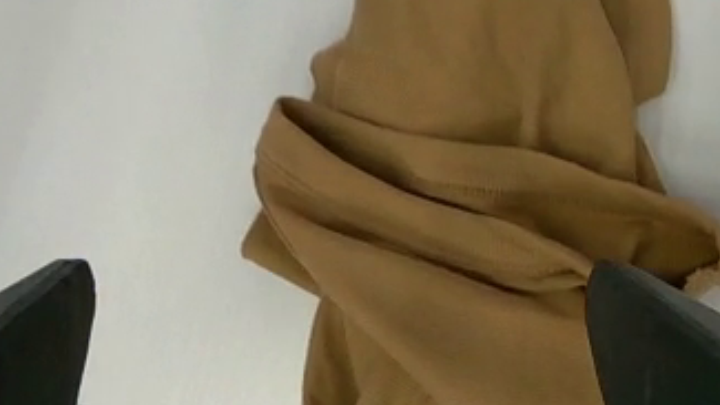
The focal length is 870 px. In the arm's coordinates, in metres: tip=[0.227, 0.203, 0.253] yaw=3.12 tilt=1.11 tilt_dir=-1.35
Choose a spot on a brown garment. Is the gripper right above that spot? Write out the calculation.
Brown garment: at (464, 162)
Going straight down, the gripper lands at: (577, 310)
Offset right in the picture: about -0.043 m
Offset up in the picture: about 0.061 m
Picture right, in the arm's axes = (cos(yaw), sin(yaw)) = (cos(3.12), sin(3.12)) = (-1.000, 0.022)
Picture up, in the arm's axes = (-sin(yaw), cos(yaw)) = (-0.022, -1.000)
Move = offset right * picture right + offset up * picture up = -0.043 * (-1.000, 0.022) + 0.061 * (-0.022, -1.000) = (0.042, -0.062) m
New position = tip + move = (0.227, 0.203) + (0.042, -0.062) = (0.269, 0.141) m
Distance to move = sqrt(0.042^2 + (-0.062)^2) = 0.075 m
Lined up (within 0.02 m)? 0.075 >= 0.02, so no
